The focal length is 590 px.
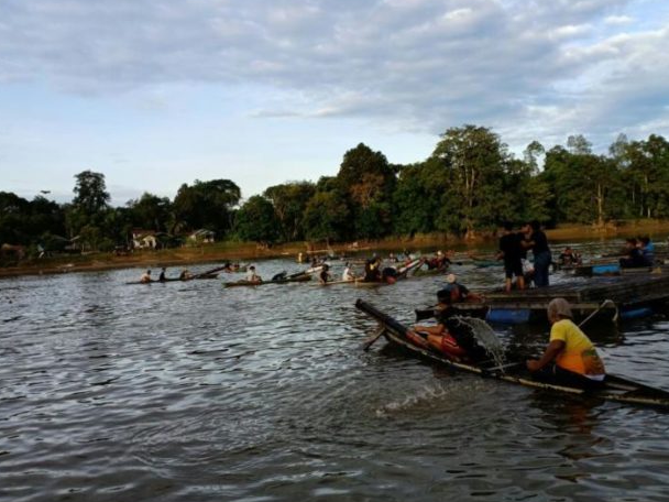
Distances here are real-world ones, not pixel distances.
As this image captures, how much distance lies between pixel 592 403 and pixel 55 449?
348 inches

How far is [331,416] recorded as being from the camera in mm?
10223

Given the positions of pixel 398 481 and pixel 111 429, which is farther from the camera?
pixel 111 429

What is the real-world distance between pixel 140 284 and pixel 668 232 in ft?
223

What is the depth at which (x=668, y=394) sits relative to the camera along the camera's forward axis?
907 cm

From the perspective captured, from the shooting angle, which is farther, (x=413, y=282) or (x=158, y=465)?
(x=413, y=282)

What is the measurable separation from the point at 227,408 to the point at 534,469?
232 inches

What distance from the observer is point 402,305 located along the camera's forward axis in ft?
79.4

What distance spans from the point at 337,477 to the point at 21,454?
5.51 m

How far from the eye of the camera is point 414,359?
14271 millimetres

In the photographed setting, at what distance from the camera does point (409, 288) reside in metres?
30.4

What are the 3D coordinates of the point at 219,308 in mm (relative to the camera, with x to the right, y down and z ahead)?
(-5435, 2737, 27995)

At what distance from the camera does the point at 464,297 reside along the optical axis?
19.0 meters

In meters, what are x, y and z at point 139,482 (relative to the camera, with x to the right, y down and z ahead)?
(-2.64, 3.14, 8.08)

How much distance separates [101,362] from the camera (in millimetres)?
16777

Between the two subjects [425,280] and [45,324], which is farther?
[425,280]

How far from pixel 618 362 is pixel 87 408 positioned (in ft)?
36.8

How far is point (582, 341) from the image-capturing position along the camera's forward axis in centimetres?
985

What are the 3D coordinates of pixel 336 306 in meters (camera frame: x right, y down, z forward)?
(0.07, 2.40, 25.42)

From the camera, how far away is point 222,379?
13570 mm

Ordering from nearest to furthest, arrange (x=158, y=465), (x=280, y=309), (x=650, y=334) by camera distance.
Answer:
(x=158, y=465) → (x=650, y=334) → (x=280, y=309)

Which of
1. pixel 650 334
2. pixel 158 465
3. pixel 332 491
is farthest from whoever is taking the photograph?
pixel 650 334

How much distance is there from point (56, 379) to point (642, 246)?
2322 cm
